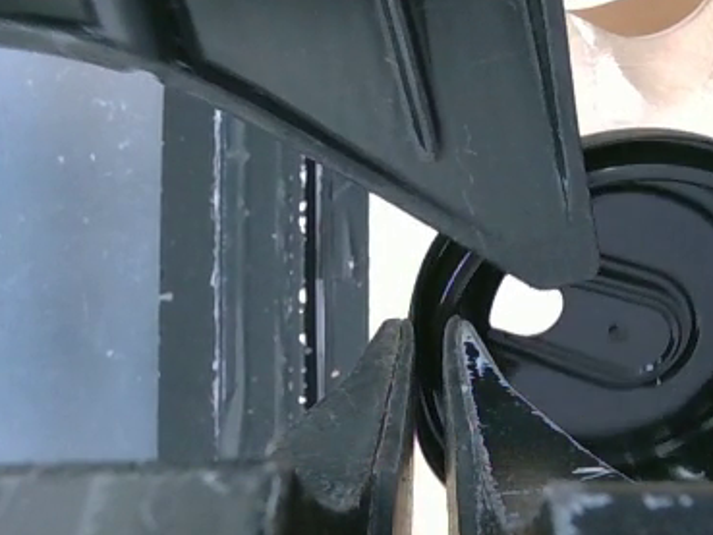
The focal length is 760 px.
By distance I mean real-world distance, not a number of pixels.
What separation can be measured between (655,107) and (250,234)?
0.238 m

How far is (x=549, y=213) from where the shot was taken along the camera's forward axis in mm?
126

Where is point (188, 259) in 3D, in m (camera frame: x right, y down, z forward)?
(-0.101, -0.005, 0.477)

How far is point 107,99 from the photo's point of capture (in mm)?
523

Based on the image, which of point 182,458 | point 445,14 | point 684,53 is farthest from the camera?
point 182,458

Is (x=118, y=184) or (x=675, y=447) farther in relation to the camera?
(x=118, y=184)

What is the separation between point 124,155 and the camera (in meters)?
0.512

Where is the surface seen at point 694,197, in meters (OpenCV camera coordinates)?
(0.067, -0.014, 0.145)

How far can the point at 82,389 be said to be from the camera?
1.743 ft

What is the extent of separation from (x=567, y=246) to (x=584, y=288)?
0.121 ft

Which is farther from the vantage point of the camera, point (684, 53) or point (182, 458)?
point (182, 458)

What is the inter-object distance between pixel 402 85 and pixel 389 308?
0.946ft

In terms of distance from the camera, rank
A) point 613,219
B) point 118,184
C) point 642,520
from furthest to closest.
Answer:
1. point 118,184
2. point 613,219
3. point 642,520

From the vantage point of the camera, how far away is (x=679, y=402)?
0.160 metres

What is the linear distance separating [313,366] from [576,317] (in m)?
0.279

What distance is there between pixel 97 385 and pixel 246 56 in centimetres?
44.6

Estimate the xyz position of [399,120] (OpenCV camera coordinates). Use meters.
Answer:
(0.007, -0.023, 0.121)

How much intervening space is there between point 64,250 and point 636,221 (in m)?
0.471

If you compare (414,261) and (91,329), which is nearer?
(414,261)

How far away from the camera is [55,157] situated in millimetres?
553

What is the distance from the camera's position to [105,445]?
0.517 m

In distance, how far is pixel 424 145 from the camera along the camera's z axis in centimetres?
12.2

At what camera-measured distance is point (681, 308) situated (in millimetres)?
157
